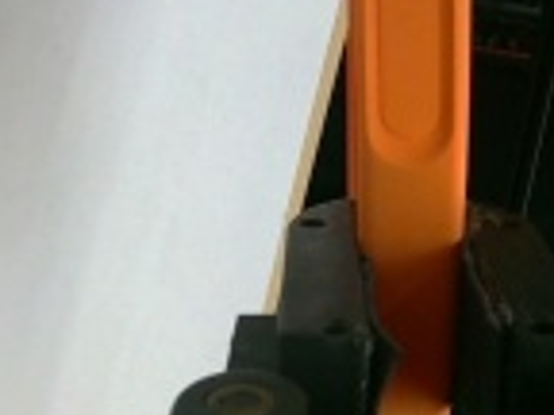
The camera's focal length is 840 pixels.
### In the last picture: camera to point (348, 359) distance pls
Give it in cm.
7.6 cm

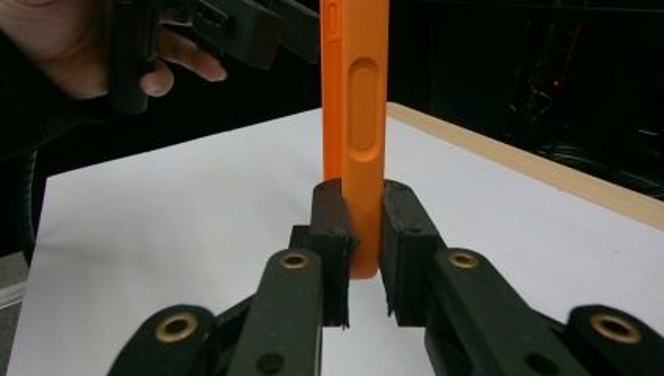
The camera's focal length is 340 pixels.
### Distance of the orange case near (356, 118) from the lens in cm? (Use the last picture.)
9.0 cm

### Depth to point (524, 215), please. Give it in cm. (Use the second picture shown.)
33.6 cm

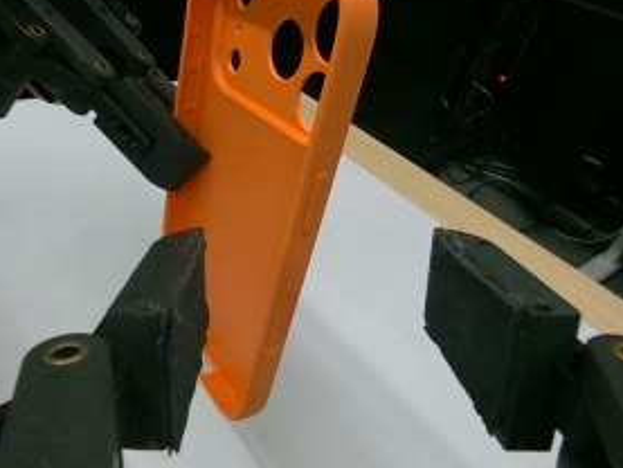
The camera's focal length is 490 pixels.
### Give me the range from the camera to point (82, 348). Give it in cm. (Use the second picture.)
23.9 cm

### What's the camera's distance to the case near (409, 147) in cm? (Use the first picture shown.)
9.1 cm

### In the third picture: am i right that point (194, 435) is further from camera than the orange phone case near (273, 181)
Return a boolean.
True

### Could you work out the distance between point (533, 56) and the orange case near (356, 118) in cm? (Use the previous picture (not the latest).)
194.3 cm

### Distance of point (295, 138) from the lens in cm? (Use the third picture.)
14.1 cm

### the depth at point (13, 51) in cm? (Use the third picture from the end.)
21.7 cm

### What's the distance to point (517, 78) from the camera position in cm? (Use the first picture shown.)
193.5 cm

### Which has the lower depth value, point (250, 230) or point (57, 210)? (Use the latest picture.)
Point (250, 230)

